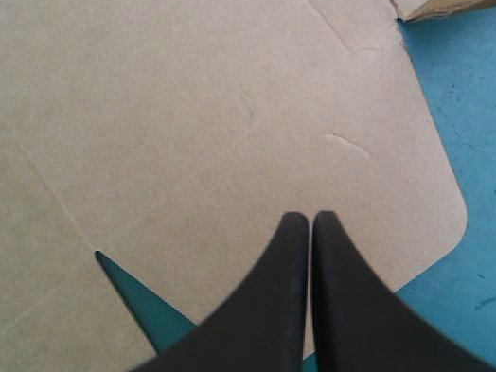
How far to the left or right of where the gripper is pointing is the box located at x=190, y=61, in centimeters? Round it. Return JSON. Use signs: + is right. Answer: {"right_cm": -5}
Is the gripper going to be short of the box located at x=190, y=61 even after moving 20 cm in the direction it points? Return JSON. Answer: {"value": false}
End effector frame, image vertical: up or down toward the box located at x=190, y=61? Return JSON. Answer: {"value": "up"}
